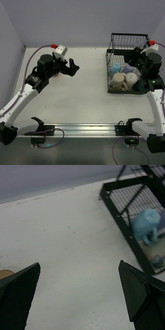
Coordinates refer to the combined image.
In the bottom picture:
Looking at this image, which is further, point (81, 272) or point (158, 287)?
point (81, 272)

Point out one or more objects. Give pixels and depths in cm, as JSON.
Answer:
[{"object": "orange-red cup", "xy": [0, 275], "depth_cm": 36.3}]

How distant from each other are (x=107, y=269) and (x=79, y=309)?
16.3 cm

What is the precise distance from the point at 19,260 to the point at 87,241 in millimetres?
241

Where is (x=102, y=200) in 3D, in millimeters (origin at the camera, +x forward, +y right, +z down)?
(588, 89, -205)

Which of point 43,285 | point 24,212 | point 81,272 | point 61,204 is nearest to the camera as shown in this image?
point 43,285

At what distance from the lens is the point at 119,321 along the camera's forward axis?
0.421 m

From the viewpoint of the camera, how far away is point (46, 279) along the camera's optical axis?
1.413ft

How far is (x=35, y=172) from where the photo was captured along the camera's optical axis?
0.489 meters

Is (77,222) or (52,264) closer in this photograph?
(52,264)

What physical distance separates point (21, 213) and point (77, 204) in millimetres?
217

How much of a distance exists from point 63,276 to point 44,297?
84mm

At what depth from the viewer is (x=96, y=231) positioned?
52.6 centimetres

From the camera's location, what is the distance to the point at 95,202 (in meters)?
0.579

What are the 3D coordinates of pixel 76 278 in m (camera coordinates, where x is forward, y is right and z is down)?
(0.447, -0.019, 0.105)

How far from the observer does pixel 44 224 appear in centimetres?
50.1

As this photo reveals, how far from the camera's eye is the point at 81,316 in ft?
1.340

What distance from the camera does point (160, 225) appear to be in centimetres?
48.3
